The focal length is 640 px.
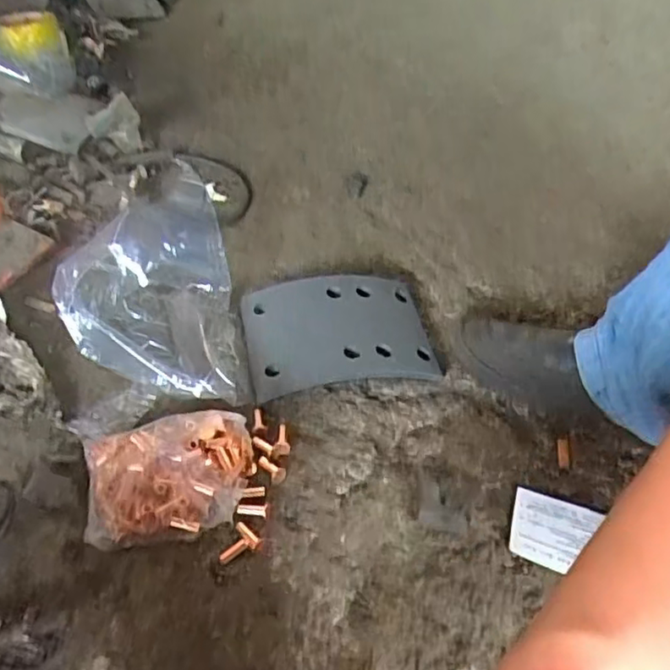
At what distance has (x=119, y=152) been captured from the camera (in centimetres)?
87.4

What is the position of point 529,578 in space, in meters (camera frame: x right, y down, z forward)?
(0.152, 0.190, 0.498)

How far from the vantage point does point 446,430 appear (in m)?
0.602

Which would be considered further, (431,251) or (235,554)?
(431,251)

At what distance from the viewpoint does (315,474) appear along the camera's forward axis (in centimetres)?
54.9

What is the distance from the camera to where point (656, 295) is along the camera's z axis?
457 mm

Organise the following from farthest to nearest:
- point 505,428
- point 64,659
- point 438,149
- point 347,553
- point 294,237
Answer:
point 438,149 → point 294,237 → point 505,428 → point 347,553 → point 64,659

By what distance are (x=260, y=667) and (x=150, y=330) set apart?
0.335m

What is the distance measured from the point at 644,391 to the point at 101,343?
1.541 feet

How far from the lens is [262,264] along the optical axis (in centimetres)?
74.9

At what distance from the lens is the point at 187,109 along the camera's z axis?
1169 millimetres

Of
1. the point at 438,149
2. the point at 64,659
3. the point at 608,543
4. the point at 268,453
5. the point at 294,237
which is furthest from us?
the point at 438,149

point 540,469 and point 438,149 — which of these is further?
point 438,149

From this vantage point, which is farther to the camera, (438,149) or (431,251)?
(438,149)

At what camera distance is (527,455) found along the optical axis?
1.917 ft

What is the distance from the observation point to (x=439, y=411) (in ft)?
2.015

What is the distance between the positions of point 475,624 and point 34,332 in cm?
49.0

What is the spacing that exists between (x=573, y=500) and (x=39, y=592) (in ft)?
1.424

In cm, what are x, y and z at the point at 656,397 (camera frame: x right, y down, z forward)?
(25.8, 5.0, 51.3)

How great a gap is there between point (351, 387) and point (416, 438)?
0.079m

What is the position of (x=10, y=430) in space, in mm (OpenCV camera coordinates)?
(-283, 83, 556)

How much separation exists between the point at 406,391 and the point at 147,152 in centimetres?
51.3

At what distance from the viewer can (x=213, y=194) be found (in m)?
0.839
